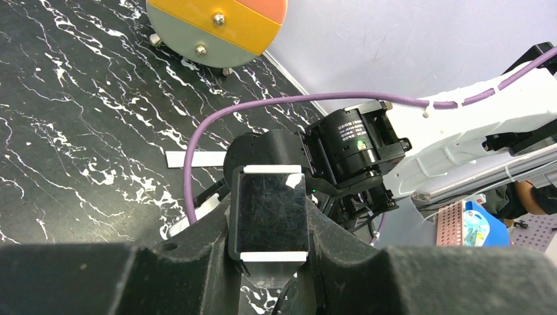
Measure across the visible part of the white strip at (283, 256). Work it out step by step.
True size ~ 1.9 cm
Edge pixels: (240, 257), (307, 256)
Apparent size = sqrt((307 - 240)**2 + (257 - 256)**2) = 67 px
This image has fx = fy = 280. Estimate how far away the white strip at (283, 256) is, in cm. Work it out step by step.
Depth = focal length * true size / apparent size = 280 * 1.9 / 67 = 7.9 cm
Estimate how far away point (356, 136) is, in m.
0.275
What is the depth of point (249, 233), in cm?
8.2
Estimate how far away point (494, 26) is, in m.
0.579
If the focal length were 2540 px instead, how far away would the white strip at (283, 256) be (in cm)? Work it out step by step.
Depth = focal length * true size / apparent size = 2540 * 1.9 / 67 = 72.0 cm
